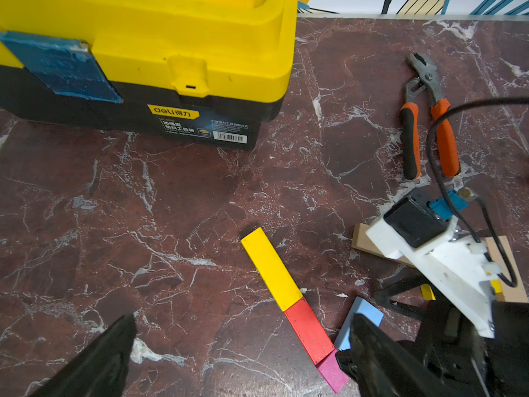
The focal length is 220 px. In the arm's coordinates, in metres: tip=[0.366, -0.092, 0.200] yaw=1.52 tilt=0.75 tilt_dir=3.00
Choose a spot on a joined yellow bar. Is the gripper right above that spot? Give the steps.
Joined yellow bar: at (280, 283)
Spot straight below the gripper: (229, 286)
Gap right in the picture ≈ 0.059 m
Gap up in the picture ≈ 0.004 m
Picture right, in the arm's axes = (cos(yaw), sin(yaw)) = (cos(1.52), sin(1.52)) = (0.051, 0.999)
Picture up, in the arm's axes = (-sin(yaw), cos(yaw)) = (-0.999, 0.051)
Move = gap right × picture right + gap up × picture up = 0.059 × (0.051, 0.999) + 0.004 × (-0.999, 0.051) = (-0.001, 0.059) m
New position = tip + move = (0.366, -0.092) + (-0.001, 0.059) = (0.365, -0.033) m
Distance to move = √((-0.001)² + 0.059²) = 0.059 m
Lined up (within 0.02 m)? 0.059 ≥ 0.02, so no
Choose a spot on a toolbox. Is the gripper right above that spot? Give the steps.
Toolbox: at (179, 69)
Spot straight below the gripper: (229, 286)
Gap right in the picture ≈ -0.044 m
Gap up in the picture ≈ 0.156 m
Picture right, in the arm's axes = (cos(yaw), sin(yaw)) = (cos(1.52), sin(1.52)) = (0.051, 0.999)
Picture up, in the arm's axes = (-sin(yaw), cos(yaw)) = (-0.999, 0.051)
Move = gap right × picture right + gap up × picture up = -0.044 × (0.051, 0.999) + 0.156 × (-0.999, 0.051) = (-0.158, -0.036) m
New position = tip + move = (0.366, -0.092) + (-0.158, -0.036) = (0.208, -0.128) m
Distance to move = √((-0.158)² + (-0.036)²) = 0.162 m
Lined up (within 0.02 m)? 0.162 ≥ 0.02, so no
